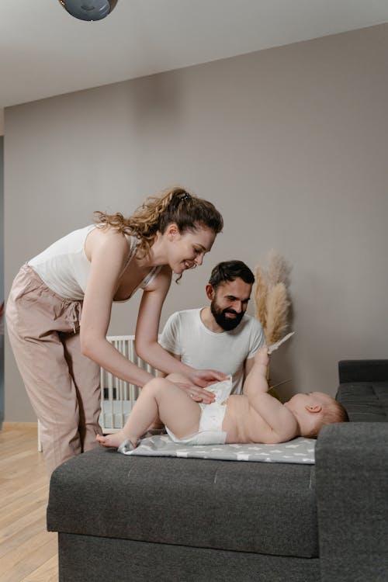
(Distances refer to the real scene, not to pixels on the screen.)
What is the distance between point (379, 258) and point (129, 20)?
7.16ft

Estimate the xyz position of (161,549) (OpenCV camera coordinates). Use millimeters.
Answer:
(-76, 600, 1298)

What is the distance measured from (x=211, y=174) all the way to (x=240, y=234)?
0.51 metres

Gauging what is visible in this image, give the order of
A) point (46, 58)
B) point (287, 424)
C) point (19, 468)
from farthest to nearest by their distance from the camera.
1. point (46, 58)
2. point (19, 468)
3. point (287, 424)

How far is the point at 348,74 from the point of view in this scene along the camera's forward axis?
3723mm

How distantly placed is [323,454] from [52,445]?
3.11 feet

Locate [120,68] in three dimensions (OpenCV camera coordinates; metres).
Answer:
(-0.55, -1.67, 4.20)

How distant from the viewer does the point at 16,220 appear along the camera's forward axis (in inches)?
187

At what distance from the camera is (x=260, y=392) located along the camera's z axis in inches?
65.3

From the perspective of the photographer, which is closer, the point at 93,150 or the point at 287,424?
the point at 287,424

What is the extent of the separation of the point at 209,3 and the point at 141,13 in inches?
16.6

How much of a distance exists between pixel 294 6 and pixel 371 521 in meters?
3.19

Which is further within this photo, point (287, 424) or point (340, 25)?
point (340, 25)

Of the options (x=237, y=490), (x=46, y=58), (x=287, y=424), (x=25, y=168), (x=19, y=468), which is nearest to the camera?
(x=237, y=490)

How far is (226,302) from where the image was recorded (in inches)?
92.4

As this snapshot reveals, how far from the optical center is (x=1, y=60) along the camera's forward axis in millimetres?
4020

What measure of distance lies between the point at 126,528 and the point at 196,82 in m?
3.55

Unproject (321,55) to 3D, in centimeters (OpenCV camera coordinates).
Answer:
(87, -160, 380)

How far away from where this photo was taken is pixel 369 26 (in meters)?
3.67

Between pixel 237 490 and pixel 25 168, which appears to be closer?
pixel 237 490

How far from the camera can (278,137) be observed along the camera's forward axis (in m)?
3.91

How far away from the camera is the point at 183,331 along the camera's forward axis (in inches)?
96.5

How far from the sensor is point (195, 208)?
5.46ft
